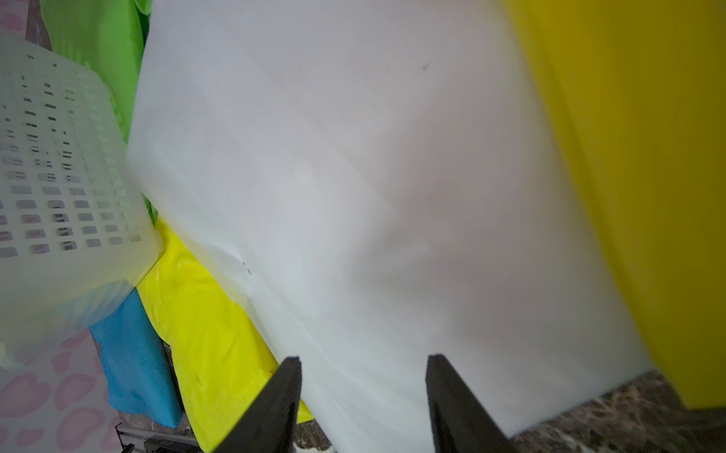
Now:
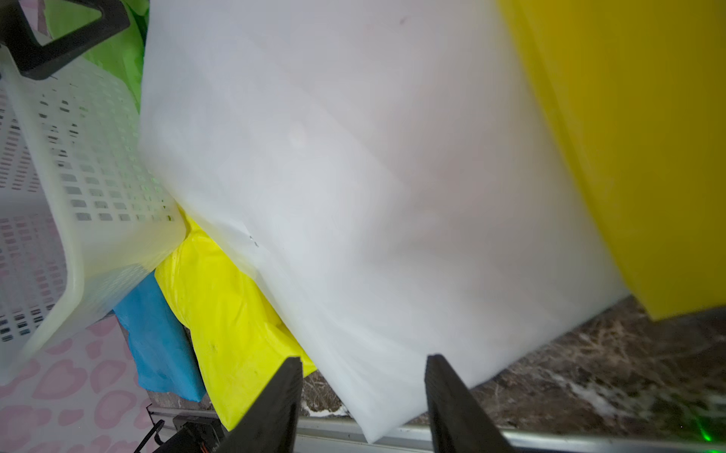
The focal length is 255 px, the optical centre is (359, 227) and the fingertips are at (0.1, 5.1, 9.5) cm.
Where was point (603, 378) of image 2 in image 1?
[616, 443]
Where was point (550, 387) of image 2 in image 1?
[559, 448]
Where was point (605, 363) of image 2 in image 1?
[619, 428]
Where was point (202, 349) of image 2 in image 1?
[184, 377]
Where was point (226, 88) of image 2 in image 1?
[229, 115]
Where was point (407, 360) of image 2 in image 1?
[408, 410]
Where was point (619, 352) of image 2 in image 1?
[634, 418]
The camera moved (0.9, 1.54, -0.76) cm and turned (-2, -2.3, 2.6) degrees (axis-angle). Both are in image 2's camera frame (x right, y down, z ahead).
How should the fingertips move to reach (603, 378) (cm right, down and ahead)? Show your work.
In image 1: (616, 443)
Lens distortion: small
With the camera's turn undone = (616, 443) rotated by (2, 2.3, -2.6) degrees = (639, 425)
Disparity in y = 425 - 378 = 47 px
Pixels from centre = 425 - 227 = 198 px
Depth = (focal length * move down - pixels from centre * move ahead) / disparity = (255 * 1.54 - 198 * (-0.76)) / 47 = (392.7 - (-150.48)) / 47 = 543.18 / 47 = 11.6 cm
Right of the camera ~ 11.2 cm
Down from the camera ~ 6.5 cm
Offset = (right, down, depth) - fingertips = (11.2, 6.5, 11.6) - (0.1, 5.1, 9.5) = (11.1, 1.4, 2.1) cm
Between the fingers? no
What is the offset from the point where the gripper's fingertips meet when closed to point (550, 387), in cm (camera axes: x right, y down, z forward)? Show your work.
In image 1: (559, 448)
Lens distortion: small
With the camera's turn undone = (559, 448) rotated by (2, 2.3, -2.6) degrees = (580, 430)
Disparity in y = 430 - 387 = 43 px
Pixels from centre = 430 - 227 = 203 px
Depth = (focal length * move down - pixels from centre * move ahead) / disparity = (255 * 1.54 - 203 * (-0.76)) / 43 = (392.7 - (-154.28)) / 43 = 546.98 / 43 = 12.7 cm
Right of the camera ~ 9.5 cm
Down from the camera ~ 7.5 cm
Offset = (right, down, depth) - fingertips = (9.5, 7.5, 12.7) - (0.1, 5.1, 9.5) = (9.4, 2.4, 3.2) cm
Between the fingers? no
